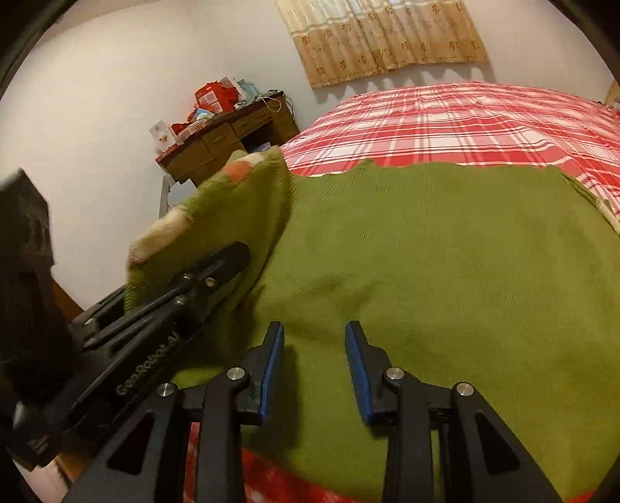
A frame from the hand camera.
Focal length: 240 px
Input: Please report the distance between the lens and the spot at pixel (155, 342).
A) 3.1 cm
B) 0.8 cm
C) 1.6 cm
D) 6.2 cm
Output: D
Input: What's the distance to the spot at pixel (426, 134) from the camera position?
A) 62.9 cm
B) 7.0 cm
C) 30.3 cm
D) 14.6 cm
Output: C
Input: The spot at pixel (314, 453) and the spot at pixel (154, 215): which of them is farther from the lens?
A) the spot at pixel (314, 453)
B) the spot at pixel (154, 215)
Output: B
Input: What distance separates the spot at pixel (445, 283) from the camera?
A) 12.1 cm
B) 6.6 cm
Output: A
